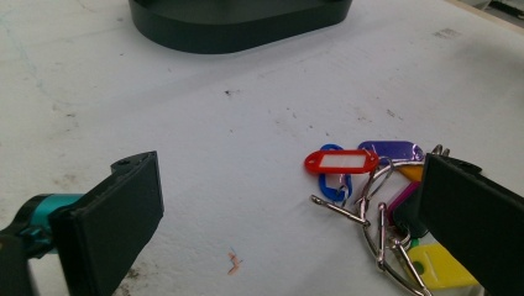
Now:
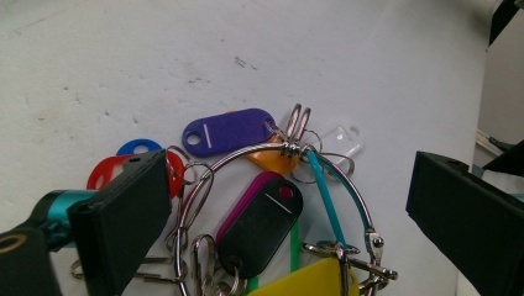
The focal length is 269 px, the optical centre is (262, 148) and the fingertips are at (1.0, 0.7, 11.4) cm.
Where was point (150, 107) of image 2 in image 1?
[335, 128]
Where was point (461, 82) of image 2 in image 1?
out of view
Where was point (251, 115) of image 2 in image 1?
[404, 144]
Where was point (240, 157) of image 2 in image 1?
[396, 168]
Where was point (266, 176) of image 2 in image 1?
[417, 184]
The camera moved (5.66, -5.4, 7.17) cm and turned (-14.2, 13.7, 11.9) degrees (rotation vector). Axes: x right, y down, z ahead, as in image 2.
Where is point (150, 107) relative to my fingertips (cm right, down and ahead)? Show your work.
In image 1: (335, 128)
Lens distortion: small
Corrected for the turn = (335, 128) rotated by (14.2, -13.7, -11.9) degrees = (258, 52)
Parallax in x = 258 - 150 = 108 px
Pixels from centre = 258 - 262 = -4 px
Depth = (focal length · move right - pixels from centre · move ahead) / parallax = (269 · 5.66 - (-4) · 7.17) / 108 = (1522.54 - (-28.68)) / 108 = 1551.22 / 108 = 14.4 cm
Right of the camera = (x - centre x) · depth / focal length = (150 - 262) · 14.4 / 269 = -6.0 cm
Down from the camera = (y - centre y) · depth / focal length = (107 - 148) · 14.4 / 269 = -2.2 cm
Offset = (right, down, depth) - fingertips = (-6.0, -2.2, 14.4) - (1.0, 0.7, 11.4) = (-7.0, -2.9, 3.0) cm
Between the fingers? no
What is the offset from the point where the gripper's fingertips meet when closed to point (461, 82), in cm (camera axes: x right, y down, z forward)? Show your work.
In image 1: out of view, so can't triangulate
Depth ≈ 21.6 cm
Right of the camera ≈ 16.2 cm
Down from the camera ≈ -5.4 cm
Offset = (right, down, depth) - fingertips = (16.2, -5.4, 21.6) - (1.0, 0.7, 11.4) = (15.2, -6.1, 10.2) cm
Between the fingers? no
